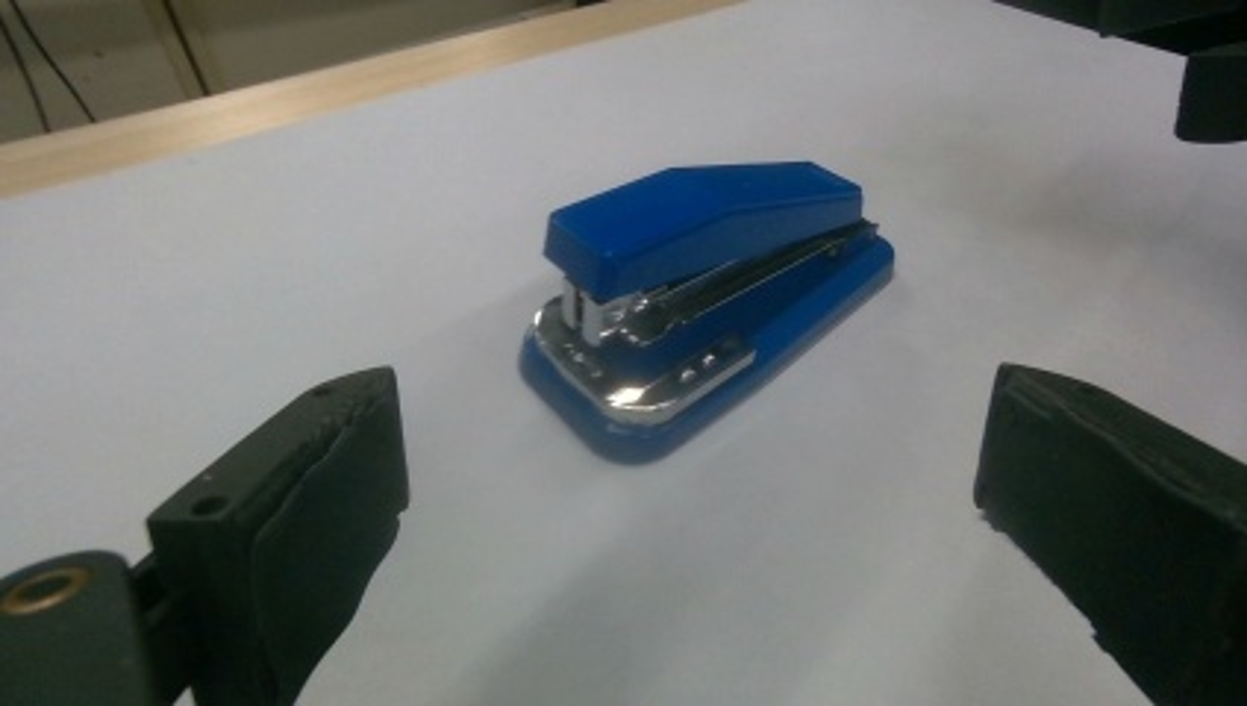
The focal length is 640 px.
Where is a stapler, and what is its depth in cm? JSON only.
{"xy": [716, 257], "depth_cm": 16.8}
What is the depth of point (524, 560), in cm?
15.1
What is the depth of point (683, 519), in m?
0.161
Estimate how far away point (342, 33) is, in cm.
131.9
